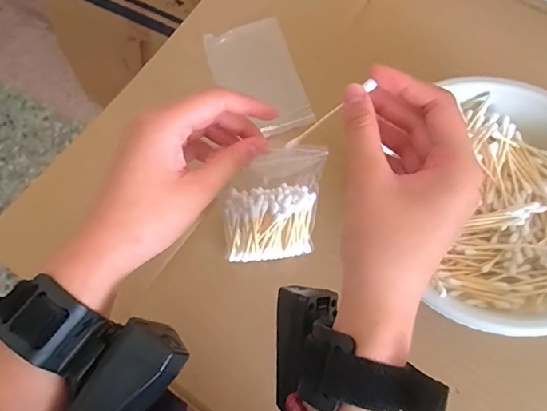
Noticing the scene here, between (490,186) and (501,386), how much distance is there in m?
0.150

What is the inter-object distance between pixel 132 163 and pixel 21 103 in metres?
0.905

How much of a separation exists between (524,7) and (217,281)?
426 millimetres

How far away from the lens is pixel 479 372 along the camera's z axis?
13.13 inches

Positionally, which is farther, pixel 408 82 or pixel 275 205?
pixel 275 205

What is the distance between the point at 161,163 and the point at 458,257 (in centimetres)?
23.4

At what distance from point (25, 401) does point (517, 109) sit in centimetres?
38.7

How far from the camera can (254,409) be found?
323mm

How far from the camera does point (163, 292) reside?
360 millimetres

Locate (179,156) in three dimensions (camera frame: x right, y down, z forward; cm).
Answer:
(-5.3, -2.7, 25.1)

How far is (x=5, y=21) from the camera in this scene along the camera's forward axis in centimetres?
106.9

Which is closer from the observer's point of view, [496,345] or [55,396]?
[55,396]

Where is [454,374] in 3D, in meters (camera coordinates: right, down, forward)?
(0.133, 0.124, 0.332)

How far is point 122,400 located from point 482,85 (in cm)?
34.1

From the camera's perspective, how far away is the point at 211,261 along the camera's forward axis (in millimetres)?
369

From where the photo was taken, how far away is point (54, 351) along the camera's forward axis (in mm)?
225

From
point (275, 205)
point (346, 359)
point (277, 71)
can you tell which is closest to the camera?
point (346, 359)

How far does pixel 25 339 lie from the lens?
0.218 meters

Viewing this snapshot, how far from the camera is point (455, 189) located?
20.9 centimetres

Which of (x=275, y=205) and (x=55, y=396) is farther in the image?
(x=275, y=205)

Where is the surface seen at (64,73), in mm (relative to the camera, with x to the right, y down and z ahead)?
(-465, -294, 1001)

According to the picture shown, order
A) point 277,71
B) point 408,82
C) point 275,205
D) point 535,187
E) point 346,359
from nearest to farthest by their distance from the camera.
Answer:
point 346,359 → point 408,82 → point 275,205 → point 535,187 → point 277,71

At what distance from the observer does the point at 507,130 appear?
364 millimetres
